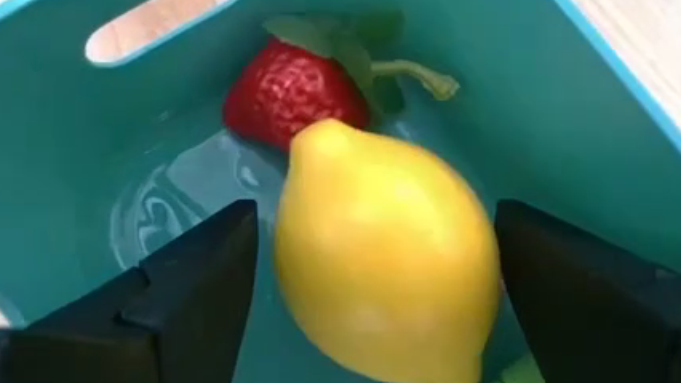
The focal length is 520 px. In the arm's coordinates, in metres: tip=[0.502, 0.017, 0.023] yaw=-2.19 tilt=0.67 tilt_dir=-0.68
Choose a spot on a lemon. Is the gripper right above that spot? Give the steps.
Lemon: pixel (382, 251)
Where the gripper would land: (382, 227)
Error right in the picture ≈ -0.003 m
Error up in the picture ≈ -0.007 m
Picture right, in the arm's axes = (cos(yaw), sin(yaw)) = (cos(-2.19), sin(-2.19)) = (-0.580, -0.814)
Picture up, in the arm's axes = (-sin(yaw), cos(yaw)) = (0.814, -0.580)
Move = error right · picture right + error up · picture up = -0.003 · (-0.580, -0.814) + (-0.007) · (0.814, -0.580) = (-0.004, 0.007) m
New position = tip + move = (0.502, 0.017) + (-0.004, 0.007) = (0.498, 0.024) m
Distance to move = √((-0.004)² + 0.007²) = 0.008 m
Lined up (within 0.02 m)? 0.008 < 0.02, so yes
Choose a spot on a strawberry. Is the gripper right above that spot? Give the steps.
Strawberry: pixel (285, 93)
Where the gripper would land: (382, 227)
Error right in the picture ≈ -0.021 m
Error up in the picture ≈ 0.032 m
Picture right, in the arm's axes = (cos(yaw), sin(yaw)) = (cos(-2.19), sin(-2.19)) = (-0.580, -0.814)
Picture up, in the arm's axes = (-sin(yaw), cos(yaw)) = (0.814, -0.580)
Move = error right · picture right + error up · picture up = -0.021 · (-0.580, -0.814) + 0.032 · (0.814, -0.580) = (0.038, -0.001) m
New position = tip + move = (0.502, 0.017) + (0.038, -0.001) = (0.540, 0.016) m
Distance to move = √(0.038² + (-0.001)²) = 0.038 m
Lined up (within 0.02 m)? 0.038 ≥ 0.02, so no
